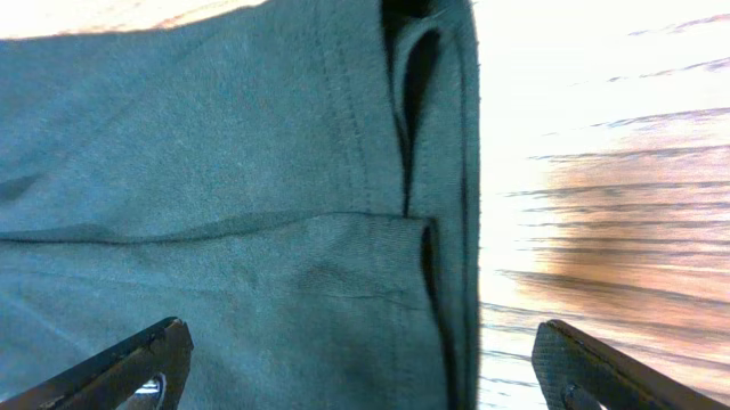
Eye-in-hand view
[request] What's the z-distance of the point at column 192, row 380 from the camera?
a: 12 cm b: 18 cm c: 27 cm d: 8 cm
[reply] b
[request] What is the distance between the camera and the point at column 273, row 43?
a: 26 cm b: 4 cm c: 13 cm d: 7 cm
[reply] c
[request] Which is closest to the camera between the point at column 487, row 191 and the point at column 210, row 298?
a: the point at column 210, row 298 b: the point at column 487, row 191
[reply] b
